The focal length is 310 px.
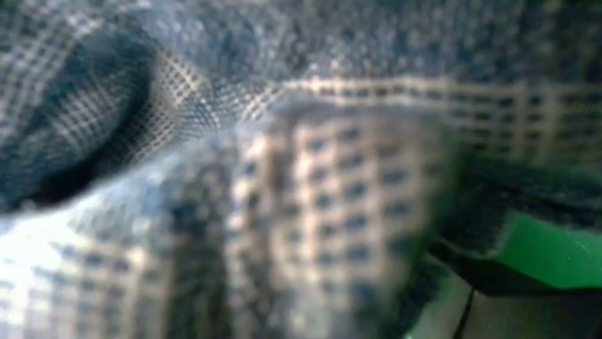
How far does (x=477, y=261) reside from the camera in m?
0.067

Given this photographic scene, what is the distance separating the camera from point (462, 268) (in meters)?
0.064

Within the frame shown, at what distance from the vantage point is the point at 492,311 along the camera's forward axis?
0.177 feet

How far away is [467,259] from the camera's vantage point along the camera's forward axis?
0.067 metres

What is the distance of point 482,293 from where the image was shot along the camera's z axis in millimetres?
56
